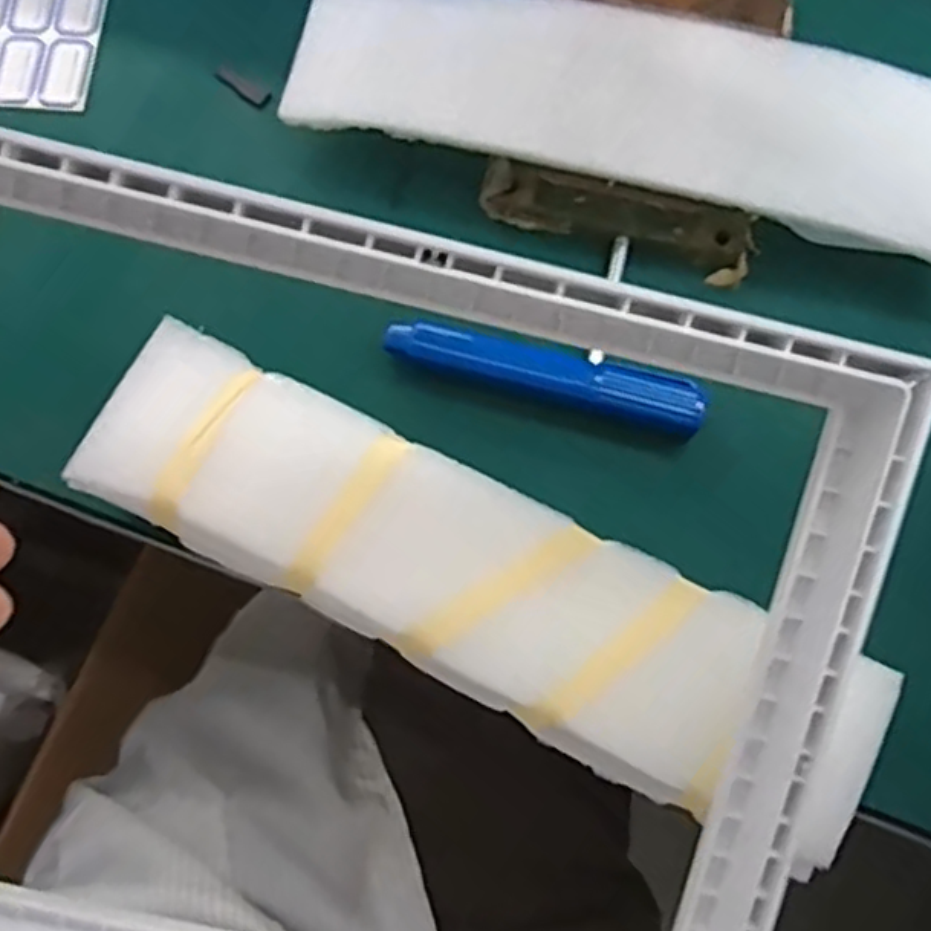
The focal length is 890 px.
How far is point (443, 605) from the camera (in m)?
0.337
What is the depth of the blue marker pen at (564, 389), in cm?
40.0
